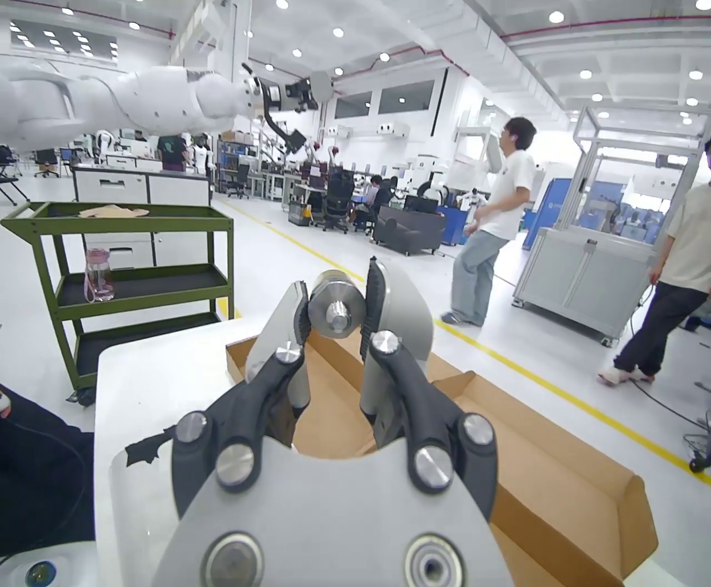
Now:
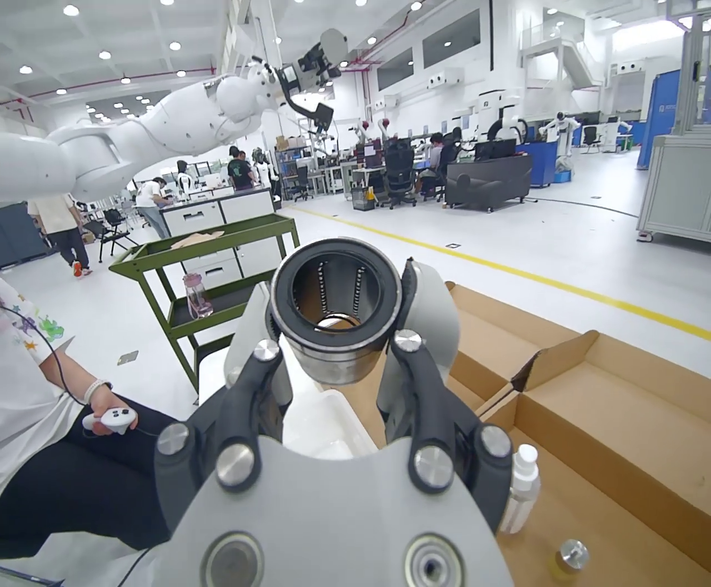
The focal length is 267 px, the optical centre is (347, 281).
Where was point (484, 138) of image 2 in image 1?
[414, 192]
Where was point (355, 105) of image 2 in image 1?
[310, 123]
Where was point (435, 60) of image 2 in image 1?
[389, 111]
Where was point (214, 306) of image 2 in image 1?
[116, 291]
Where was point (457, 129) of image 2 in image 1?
[395, 177]
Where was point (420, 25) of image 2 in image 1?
[384, 75]
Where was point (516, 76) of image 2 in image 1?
[449, 148]
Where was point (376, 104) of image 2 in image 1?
[329, 130]
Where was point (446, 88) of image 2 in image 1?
[392, 138]
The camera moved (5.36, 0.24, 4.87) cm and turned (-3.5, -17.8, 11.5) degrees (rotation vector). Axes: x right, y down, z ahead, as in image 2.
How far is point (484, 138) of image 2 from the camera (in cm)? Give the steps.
Match in image 1: (414, 192)
Lens distortion: small
Without the rotation = (414, 192) rotated by (3.5, 17.8, -11.5) degrees = (490, 138)
Shift in x = 490 - 484 = 6 px, too small to triangulate
Estimated depth: about 331.6 cm
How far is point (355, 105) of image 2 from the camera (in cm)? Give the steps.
Match in image 1: (310, 123)
Lens distortion: small
Without the rotation = (310, 123) rotated by (3.5, 17.8, -11.5) degrees = (360, 105)
Shift in x = 360 - 355 = 5 px, too small to triangulate
Estimated depth: about 611.3 cm
